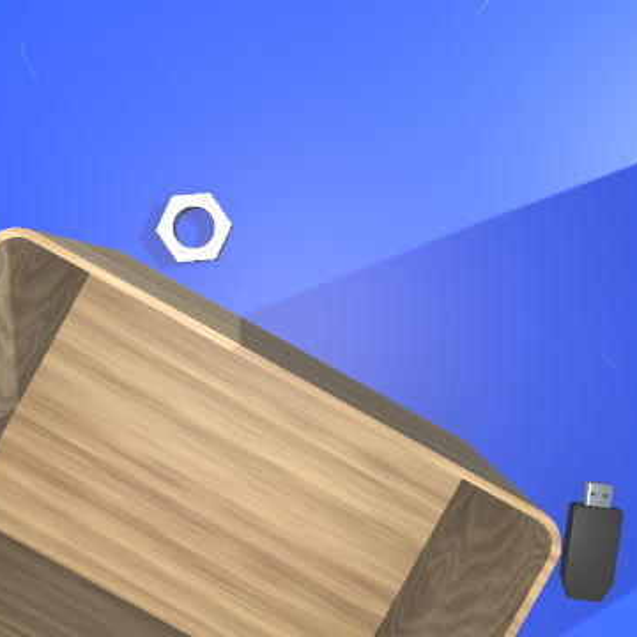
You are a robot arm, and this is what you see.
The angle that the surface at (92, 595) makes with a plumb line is 0 deg.
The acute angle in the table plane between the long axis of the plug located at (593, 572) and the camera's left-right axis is 82 deg.
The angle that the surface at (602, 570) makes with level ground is 0 deg.
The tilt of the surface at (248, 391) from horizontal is 0 deg.
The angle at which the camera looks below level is 88 deg.
